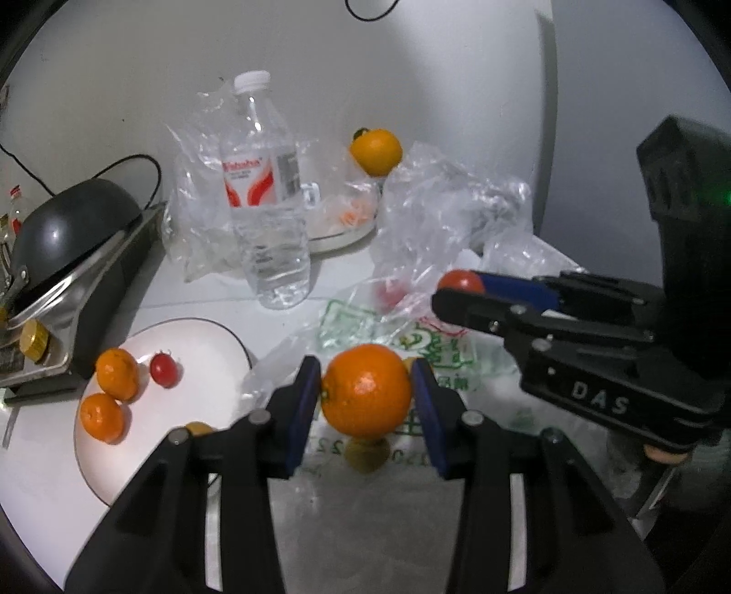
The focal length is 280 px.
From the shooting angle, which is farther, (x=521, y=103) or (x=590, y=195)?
(x=521, y=103)

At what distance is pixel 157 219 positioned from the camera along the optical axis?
0.421 m

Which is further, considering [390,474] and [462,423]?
[390,474]

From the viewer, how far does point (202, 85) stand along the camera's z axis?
1.154ft

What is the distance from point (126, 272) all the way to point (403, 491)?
0.435 meters

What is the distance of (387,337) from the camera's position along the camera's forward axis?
219mm

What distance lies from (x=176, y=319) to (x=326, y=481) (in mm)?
188

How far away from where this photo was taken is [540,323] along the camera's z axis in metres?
0.089

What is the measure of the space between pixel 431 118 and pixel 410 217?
1.523 feet

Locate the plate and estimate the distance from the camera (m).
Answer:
(201,347), 0.205 m

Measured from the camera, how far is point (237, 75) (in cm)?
36.6

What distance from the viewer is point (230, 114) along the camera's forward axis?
0.953ft

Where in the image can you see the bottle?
(267, 197)

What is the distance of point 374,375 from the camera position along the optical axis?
108 mm

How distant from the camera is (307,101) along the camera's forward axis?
0.442 meters

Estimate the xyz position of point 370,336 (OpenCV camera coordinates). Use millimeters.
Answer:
(6, 32, 219)

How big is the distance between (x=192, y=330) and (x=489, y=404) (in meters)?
0.246

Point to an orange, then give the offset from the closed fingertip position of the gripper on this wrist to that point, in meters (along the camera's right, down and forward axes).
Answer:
[366, 395], offset (0.001, 0.004, -0.026)

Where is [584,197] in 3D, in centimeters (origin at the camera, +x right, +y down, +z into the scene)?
(43.2, -19.2, 39.5)

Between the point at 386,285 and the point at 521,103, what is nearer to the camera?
the point at 386,285
